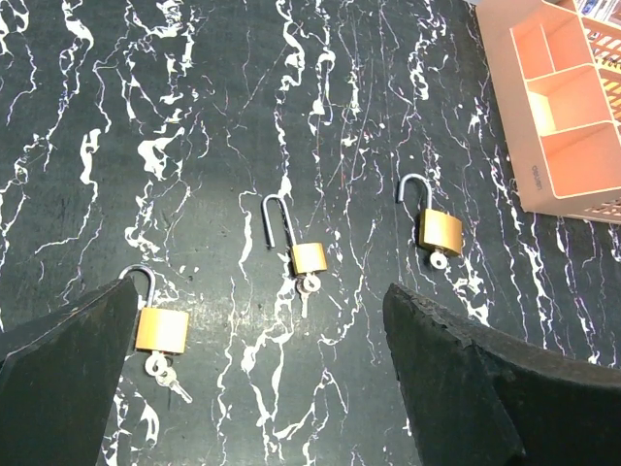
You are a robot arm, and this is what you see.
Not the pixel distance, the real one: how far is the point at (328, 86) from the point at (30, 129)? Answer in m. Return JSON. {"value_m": 0.301}
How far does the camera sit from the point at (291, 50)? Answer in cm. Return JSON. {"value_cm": 46.6}
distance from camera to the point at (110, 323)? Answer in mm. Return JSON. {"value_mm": 118}
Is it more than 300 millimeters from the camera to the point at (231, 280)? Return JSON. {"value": true}
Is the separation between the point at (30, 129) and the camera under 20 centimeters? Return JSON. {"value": false}
